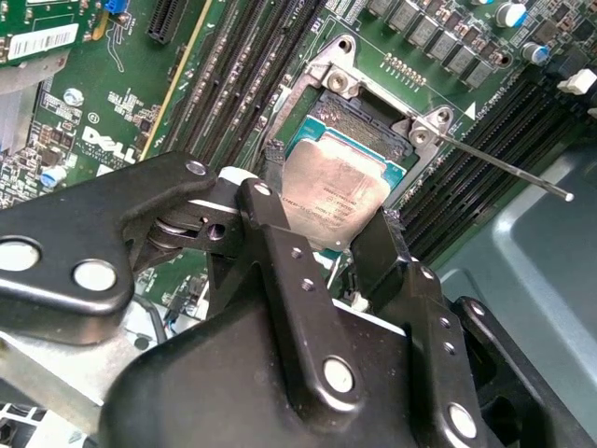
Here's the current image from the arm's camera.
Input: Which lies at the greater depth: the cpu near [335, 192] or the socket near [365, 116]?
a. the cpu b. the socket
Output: b.
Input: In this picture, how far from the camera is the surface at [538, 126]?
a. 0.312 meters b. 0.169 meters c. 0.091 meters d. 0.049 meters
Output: b.
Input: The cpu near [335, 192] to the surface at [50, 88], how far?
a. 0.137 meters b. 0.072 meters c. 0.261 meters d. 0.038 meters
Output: a.
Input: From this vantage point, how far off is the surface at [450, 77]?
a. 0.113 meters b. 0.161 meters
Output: b.
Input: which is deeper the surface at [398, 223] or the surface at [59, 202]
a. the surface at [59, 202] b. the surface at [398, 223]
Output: b.
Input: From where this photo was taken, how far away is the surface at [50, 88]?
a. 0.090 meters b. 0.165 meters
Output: b.
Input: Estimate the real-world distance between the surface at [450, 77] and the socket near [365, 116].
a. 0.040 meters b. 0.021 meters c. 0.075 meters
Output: a.
